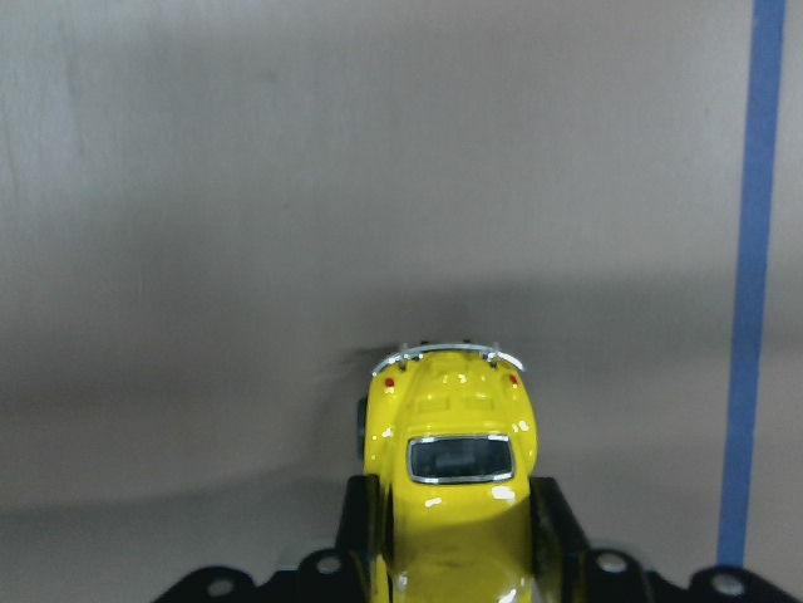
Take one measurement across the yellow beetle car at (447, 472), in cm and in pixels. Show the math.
Real size ≈ 4.2 cm
Edge pixels: (365, 472), (530, 472)
Apparent size = 530 − 365 = 165 px
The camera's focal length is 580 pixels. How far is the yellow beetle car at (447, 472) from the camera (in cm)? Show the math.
Distance = focal length × real size / apparent size = 580 × 4.2 / 165 = 14.8 cm
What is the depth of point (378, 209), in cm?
16.3
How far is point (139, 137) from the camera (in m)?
0.154
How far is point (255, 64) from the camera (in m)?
0.154
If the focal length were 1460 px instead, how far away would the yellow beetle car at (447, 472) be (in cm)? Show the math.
Distance = focal length × real size / apparent size = 1460 × 4.2 / 165 = 37.2 cm
